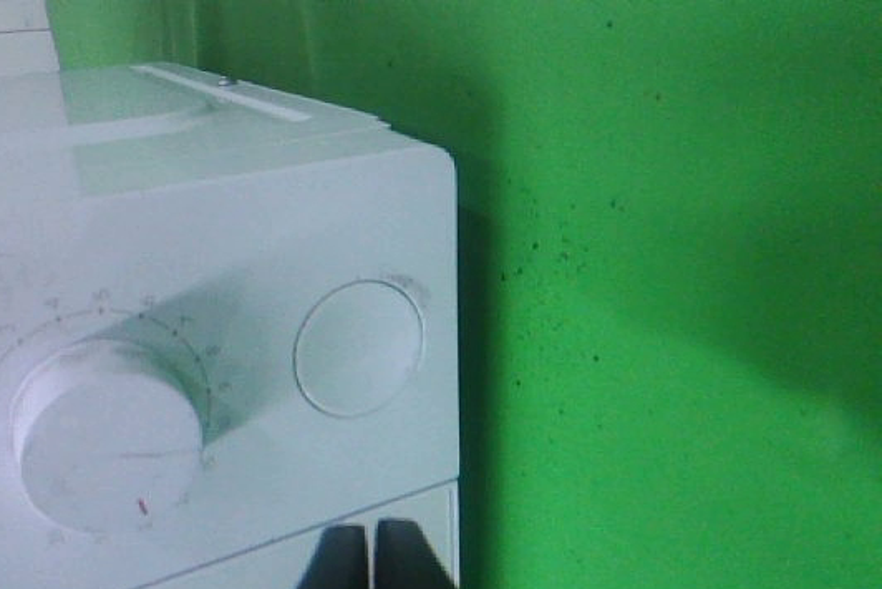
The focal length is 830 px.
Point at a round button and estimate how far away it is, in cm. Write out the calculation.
Location: (358, 347)
Endpoints: (315, 405), (400, 289)
Apparent size = sqrt((400 - 315)**2 + (405 - 289)**2) = 144 px
Real size ~ 3.5 cm
Depth = focal length * real size / apparent size = 830 * 3.5 / 144 = 20.2 cm
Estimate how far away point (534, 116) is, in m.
0.19
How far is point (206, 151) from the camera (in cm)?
20.5
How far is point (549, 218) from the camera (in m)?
0.19
